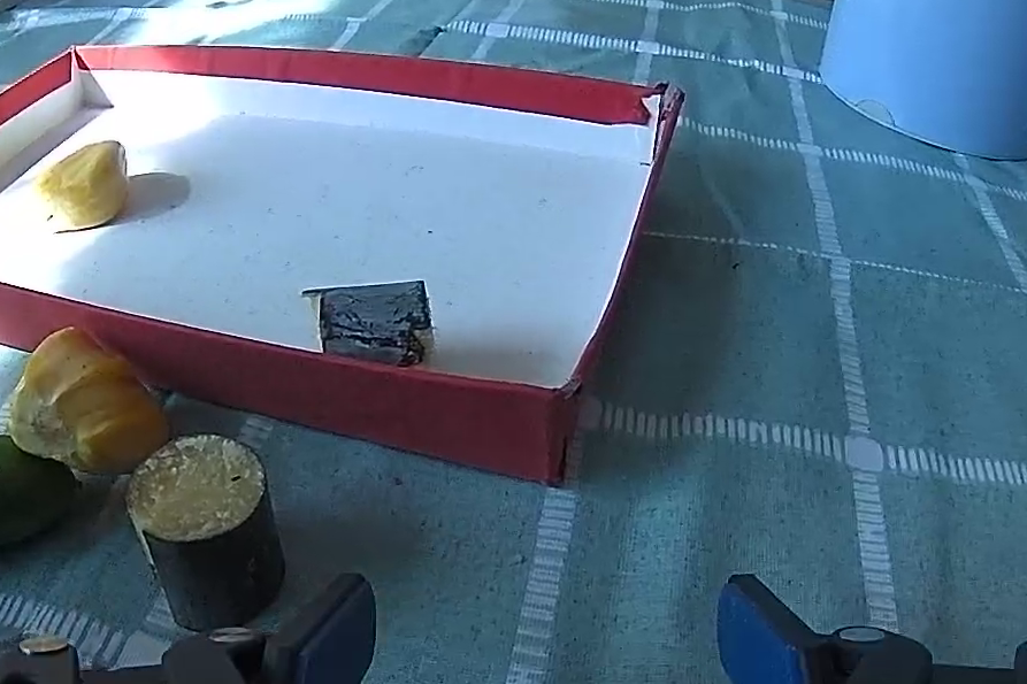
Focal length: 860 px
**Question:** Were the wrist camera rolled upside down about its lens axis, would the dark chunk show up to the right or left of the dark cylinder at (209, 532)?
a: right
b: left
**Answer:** b

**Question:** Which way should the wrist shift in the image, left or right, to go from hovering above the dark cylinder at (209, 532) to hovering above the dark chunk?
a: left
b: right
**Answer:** b

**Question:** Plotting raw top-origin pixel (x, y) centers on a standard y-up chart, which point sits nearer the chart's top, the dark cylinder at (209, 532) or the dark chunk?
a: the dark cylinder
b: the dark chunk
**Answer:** a

